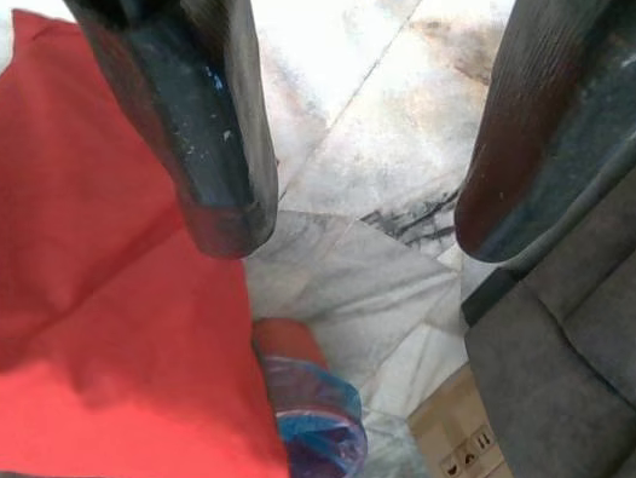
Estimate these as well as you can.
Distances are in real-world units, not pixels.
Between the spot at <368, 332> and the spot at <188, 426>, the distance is 70 cm.
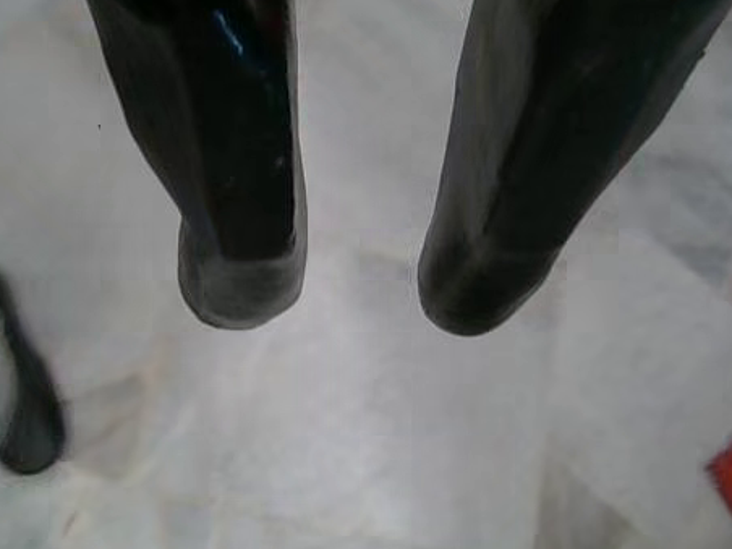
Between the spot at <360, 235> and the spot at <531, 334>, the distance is 22 cm.
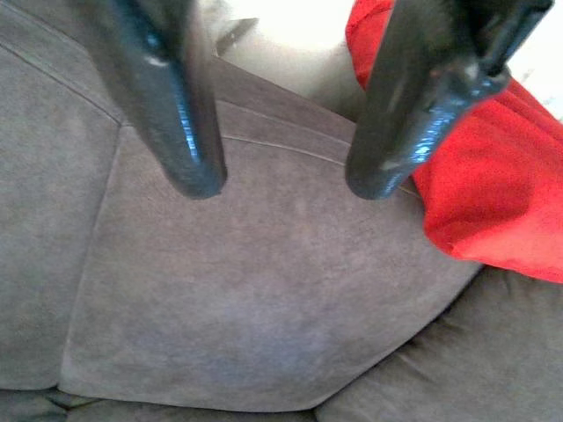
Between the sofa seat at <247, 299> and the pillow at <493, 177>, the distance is 29 cm.
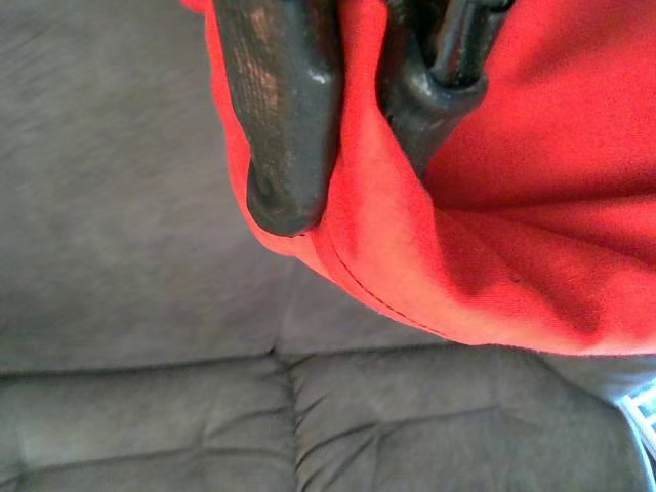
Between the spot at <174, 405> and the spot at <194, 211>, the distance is 36 cm.
